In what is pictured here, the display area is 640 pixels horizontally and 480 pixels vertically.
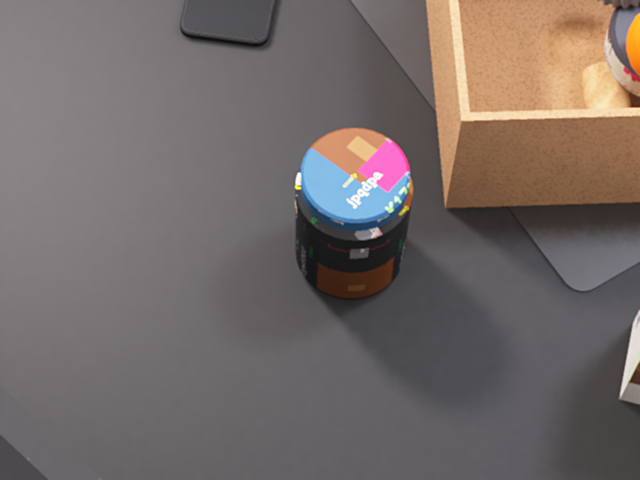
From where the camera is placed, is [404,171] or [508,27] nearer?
[404,171]

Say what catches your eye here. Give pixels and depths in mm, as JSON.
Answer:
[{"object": "jar", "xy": [352, 213], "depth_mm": 975}]

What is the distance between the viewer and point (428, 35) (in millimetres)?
1179

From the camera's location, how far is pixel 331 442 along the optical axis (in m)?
1.027

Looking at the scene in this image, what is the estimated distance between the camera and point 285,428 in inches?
40.58

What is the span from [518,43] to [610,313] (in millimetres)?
232

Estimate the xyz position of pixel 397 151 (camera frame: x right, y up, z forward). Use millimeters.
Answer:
(51, 58, 996)

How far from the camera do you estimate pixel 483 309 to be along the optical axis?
107.4 centimetres

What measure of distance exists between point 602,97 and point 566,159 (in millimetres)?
86

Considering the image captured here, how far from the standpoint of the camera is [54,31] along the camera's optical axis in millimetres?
1177

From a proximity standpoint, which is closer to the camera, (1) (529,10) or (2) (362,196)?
(2) (362,196)

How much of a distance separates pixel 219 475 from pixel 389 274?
18.1 cm

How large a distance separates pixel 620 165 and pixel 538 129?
0.272 ft

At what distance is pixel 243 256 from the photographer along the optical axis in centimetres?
109.0

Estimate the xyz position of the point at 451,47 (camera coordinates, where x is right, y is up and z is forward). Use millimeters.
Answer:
(90, 132, 1043)

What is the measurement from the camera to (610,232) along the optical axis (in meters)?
1.102

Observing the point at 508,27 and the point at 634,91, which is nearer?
the point at 634,91

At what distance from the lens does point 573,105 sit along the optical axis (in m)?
1.148
